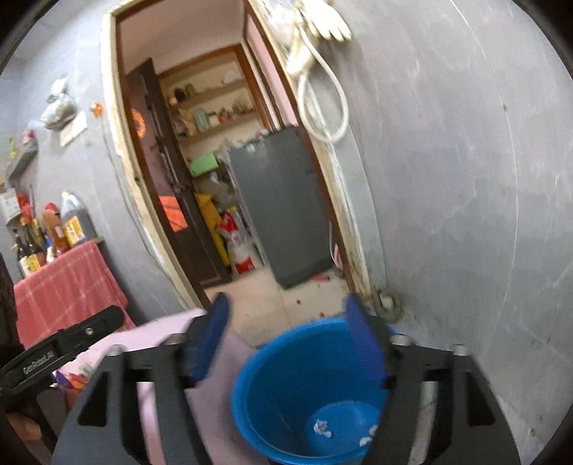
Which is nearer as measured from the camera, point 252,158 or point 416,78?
point 416,78

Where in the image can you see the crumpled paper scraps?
(322, 427)

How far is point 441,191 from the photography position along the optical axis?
0.435 metres

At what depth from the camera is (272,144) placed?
1.060 metres

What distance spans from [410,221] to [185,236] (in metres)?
1.438

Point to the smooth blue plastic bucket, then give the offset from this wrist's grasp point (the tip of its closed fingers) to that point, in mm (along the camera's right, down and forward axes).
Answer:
(287, 358), offset (4, 183, 234)

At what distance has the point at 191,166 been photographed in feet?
5.453

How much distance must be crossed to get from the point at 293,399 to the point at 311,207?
0.966 metres

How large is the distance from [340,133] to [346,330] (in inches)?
23.27

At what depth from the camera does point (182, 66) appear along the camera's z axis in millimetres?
1433

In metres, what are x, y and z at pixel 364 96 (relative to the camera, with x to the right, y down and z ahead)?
(0.250, -0.442, 0.546)

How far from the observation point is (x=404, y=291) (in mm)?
792

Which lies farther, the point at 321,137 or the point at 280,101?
the point at 280,101

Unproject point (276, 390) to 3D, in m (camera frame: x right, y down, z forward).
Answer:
(-0.014, 0.277, 0.335)

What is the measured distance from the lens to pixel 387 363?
0.218 feet

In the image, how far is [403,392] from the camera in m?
0.050

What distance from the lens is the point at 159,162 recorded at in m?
1.347

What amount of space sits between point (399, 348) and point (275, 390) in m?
0.354

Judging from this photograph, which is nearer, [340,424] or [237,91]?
[340,424]
